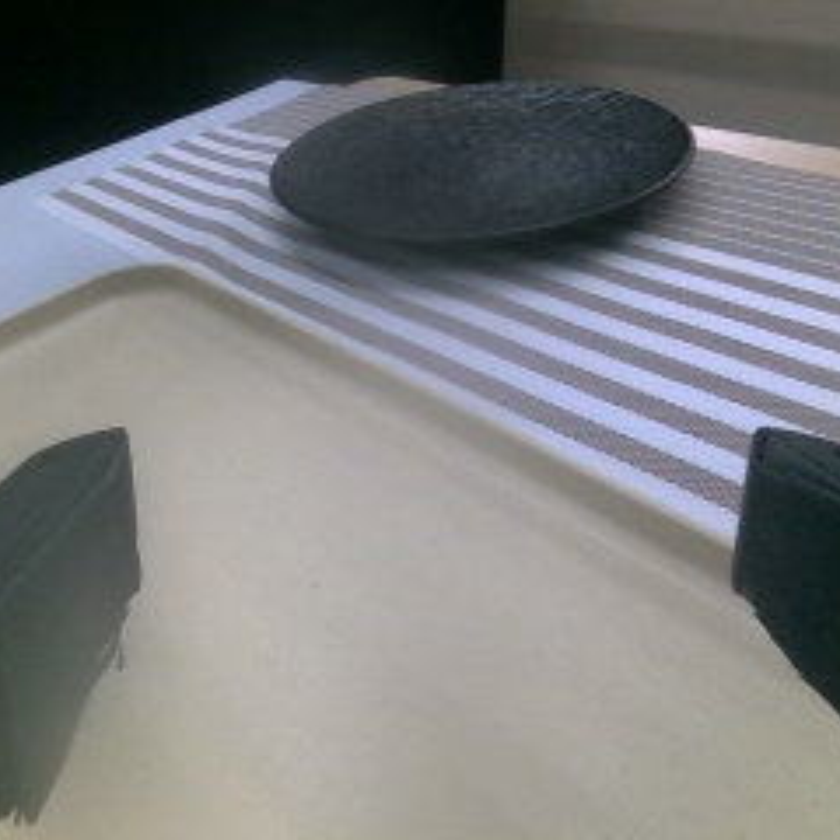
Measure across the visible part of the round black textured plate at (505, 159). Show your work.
True size ~ 20.2 cm
Edge pixels: (270, 180), (692, 142)
Size in the image = sqrt((692 - 270)**2 + (180 - 142)**2) = 424 px
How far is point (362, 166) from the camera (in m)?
0.411
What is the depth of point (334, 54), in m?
1.019
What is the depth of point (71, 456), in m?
0.086
